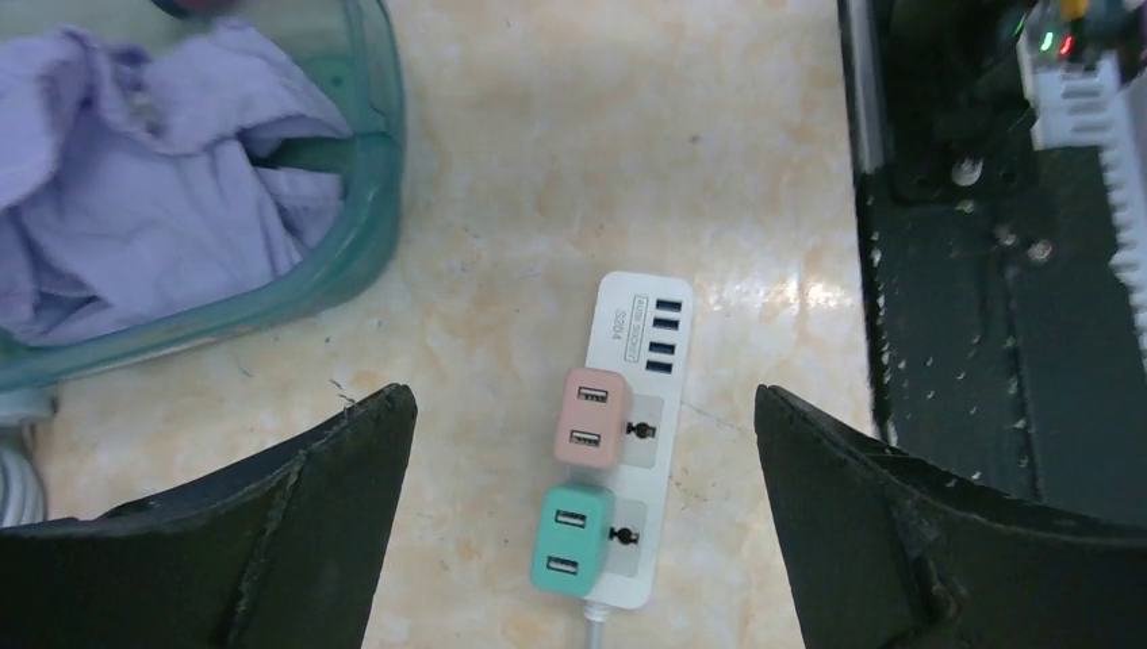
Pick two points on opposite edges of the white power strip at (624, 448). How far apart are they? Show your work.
Physical span ≈ 15.7 cm
Endpoints: (603, 604), (648, 275)
Span in pixels = √((648 - 603)² + (604 - 275)²) = 332 px
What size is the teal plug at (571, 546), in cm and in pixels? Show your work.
Physical span ≈ 4.2 cm
Endpoints: (562, 593), (583, 486)
Span in pixels = √((583 - 562)² + (593 - 486)²) = 109 px
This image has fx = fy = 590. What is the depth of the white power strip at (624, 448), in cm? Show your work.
Distance = focal length × physical span / span in pixels = 590 × 15.7 / 332 = 27.9 cm
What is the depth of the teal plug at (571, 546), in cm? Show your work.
Distance = focal length × physical span / span in pixels = 590 × 4.2 / 109 = 22.7 cm
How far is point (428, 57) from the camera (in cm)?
38.6
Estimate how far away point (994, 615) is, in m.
0.063
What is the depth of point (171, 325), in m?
0.272
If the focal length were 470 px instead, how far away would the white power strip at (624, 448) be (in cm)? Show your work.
Distance = focal length × physical span / span in pixels = 470 × 15.7 / 332 = 22.2 cm
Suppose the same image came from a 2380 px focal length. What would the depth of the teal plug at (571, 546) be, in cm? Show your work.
Distance = focal length × physical span / span in pixels = 2380 × 4.2 / 109 = 91.7 cm
